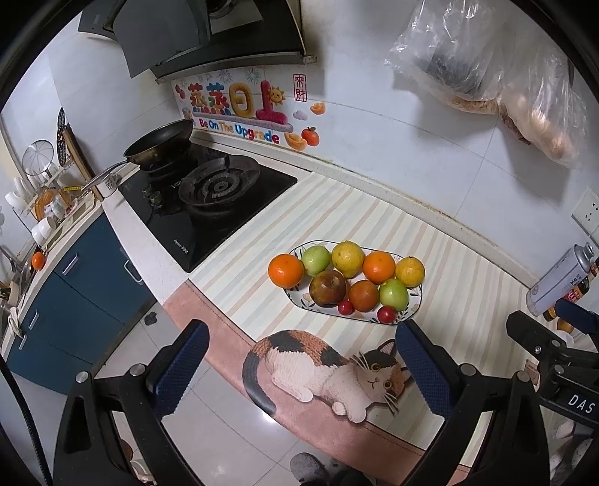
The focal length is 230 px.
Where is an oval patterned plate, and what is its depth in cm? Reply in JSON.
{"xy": [298, 294], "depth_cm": 42.7}
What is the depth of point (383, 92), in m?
0.380
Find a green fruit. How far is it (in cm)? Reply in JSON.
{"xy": [317, 257], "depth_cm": 41.9}
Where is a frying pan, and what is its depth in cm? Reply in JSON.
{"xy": [167, 140], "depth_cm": 62.3}
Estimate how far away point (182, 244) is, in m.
0.527
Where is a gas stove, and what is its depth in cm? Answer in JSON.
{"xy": [238, 203], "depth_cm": 60.1}
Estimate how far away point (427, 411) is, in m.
0.285
